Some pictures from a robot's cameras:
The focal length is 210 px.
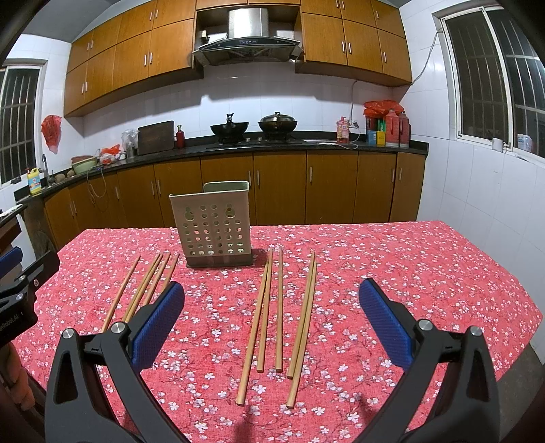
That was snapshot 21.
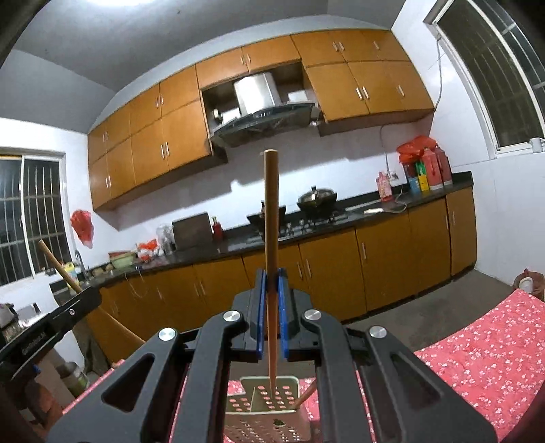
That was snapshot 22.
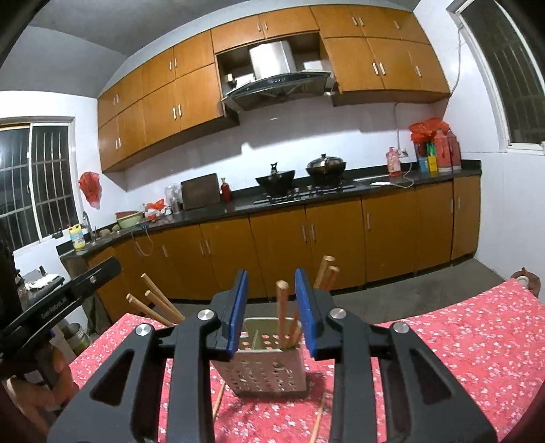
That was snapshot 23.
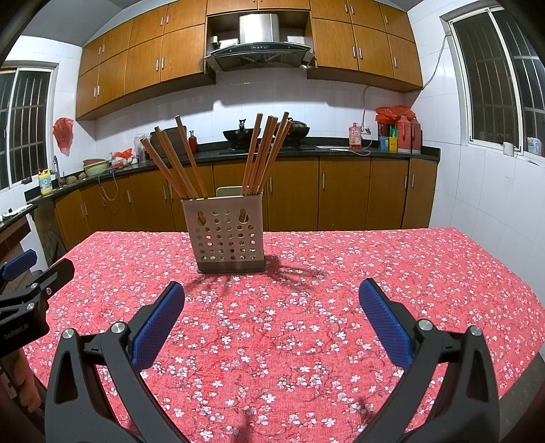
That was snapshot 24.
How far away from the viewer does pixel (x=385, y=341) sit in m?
about 0.07 meters
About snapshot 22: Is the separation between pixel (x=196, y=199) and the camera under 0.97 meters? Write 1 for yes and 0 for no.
0
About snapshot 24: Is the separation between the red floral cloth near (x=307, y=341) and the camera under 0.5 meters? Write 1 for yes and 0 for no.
1
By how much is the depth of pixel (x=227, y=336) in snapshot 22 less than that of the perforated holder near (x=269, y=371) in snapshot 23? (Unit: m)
0.17 meters
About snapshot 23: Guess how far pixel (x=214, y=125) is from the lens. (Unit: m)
about 1.63 meters
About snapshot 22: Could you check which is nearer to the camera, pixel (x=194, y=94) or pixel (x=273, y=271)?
pixel (x=273, y=271)
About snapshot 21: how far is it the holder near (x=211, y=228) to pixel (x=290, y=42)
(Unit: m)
about 1.65 meters
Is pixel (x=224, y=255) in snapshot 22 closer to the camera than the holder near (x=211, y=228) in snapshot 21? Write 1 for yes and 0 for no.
0
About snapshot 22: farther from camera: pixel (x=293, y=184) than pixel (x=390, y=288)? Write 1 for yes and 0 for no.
1
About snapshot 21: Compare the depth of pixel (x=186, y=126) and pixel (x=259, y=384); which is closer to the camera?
pixel (x=259, y=384)
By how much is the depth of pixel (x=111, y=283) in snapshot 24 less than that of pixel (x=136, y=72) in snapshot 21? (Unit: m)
0.87 meters
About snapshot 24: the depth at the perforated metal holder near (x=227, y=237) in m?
about 0.35 meters
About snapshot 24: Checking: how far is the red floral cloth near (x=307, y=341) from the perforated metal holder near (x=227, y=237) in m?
about 0.21 meters
